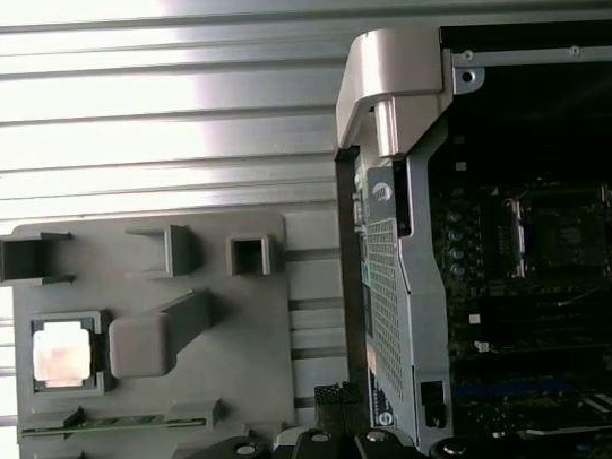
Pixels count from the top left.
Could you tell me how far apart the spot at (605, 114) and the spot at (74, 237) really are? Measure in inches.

About 16.9 inches

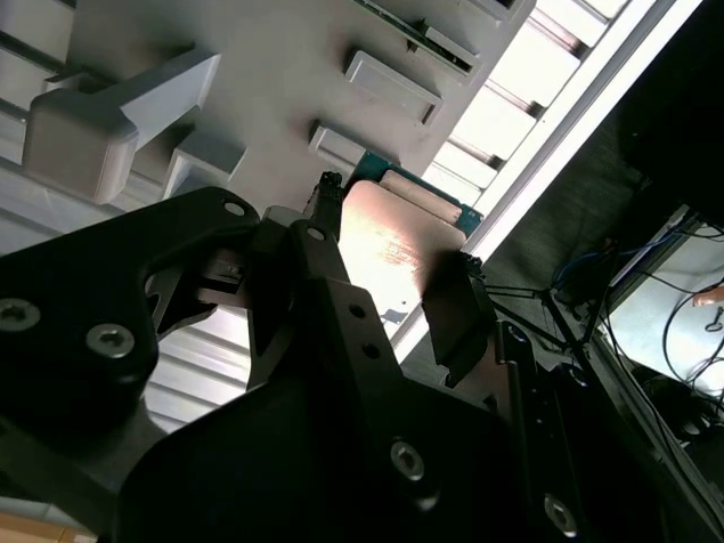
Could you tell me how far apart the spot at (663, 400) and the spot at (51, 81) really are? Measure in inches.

About 76.8 inches

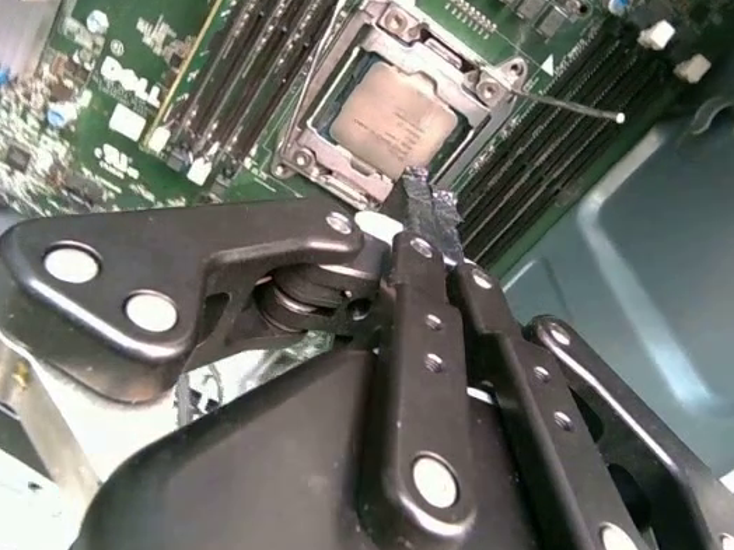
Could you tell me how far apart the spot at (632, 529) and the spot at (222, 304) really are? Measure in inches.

About 2.7 inches

